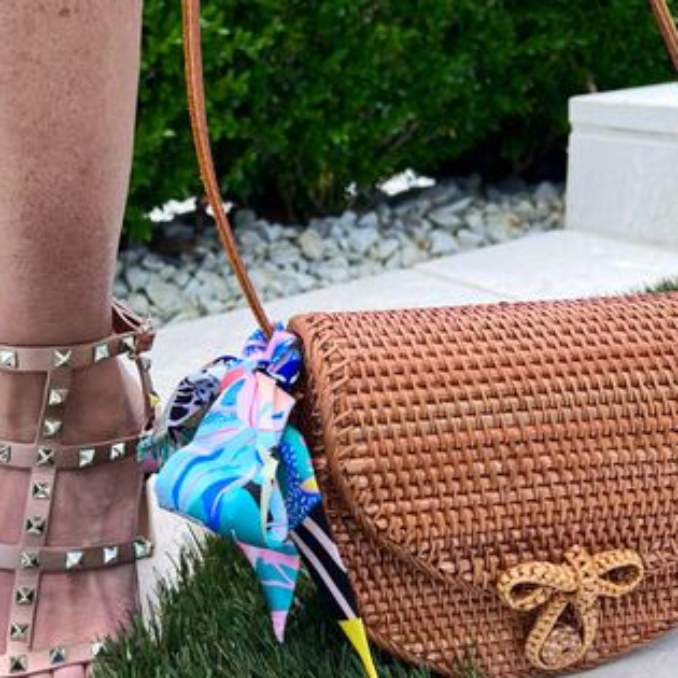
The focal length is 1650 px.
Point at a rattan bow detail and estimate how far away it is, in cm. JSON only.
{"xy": [567, 601], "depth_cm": 62.5}
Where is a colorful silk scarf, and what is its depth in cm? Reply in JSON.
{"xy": [255, 476], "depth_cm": 57.8}
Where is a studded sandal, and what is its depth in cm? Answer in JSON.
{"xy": [35, 519], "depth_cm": 68.0}
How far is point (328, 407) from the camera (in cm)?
59.3
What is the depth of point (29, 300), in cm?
64.2
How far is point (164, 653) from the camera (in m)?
0.676
